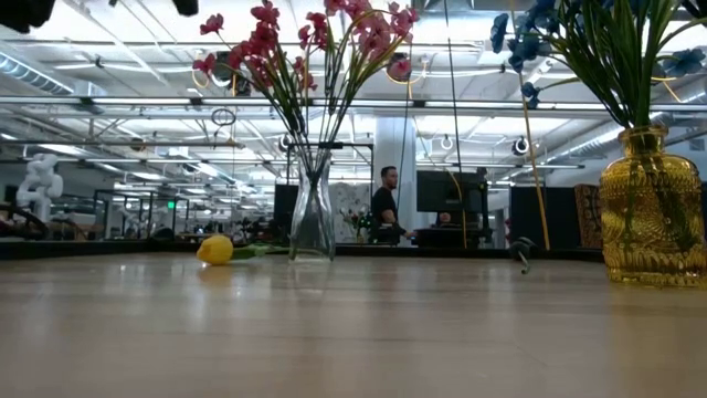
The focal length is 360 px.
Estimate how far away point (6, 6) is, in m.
0.34
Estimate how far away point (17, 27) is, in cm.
36.1
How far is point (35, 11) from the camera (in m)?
0.36
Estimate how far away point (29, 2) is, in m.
0.33
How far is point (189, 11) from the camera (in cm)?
38.4
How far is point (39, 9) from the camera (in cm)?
36.0
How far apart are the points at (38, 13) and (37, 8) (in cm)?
0.5
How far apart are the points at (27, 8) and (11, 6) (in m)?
0.01
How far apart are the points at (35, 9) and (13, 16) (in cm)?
2.0
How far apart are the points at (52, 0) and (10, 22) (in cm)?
5.1
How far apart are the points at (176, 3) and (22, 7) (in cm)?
14.0
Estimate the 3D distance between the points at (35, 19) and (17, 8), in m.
0.02
